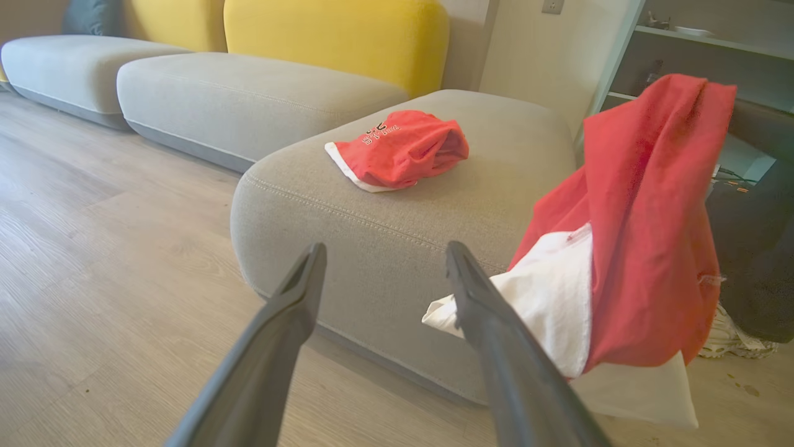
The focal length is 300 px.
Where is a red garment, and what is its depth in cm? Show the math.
Pixel: (412, 148)
Endpoints: (347, 176), (456, 124)
Apparent span = √((456 − 347)² + (176 − 124)²) = 121 px
True span ≈ 17.0 cm
Depth = focal length × true span ÷ apparent span = 300 × 17.0 ÷ 121 = 42.1 cm
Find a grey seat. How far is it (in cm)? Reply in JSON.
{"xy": [387, 231], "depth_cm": 40.3}
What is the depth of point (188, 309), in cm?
65.4
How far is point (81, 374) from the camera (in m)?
0.513
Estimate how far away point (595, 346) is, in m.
0.192
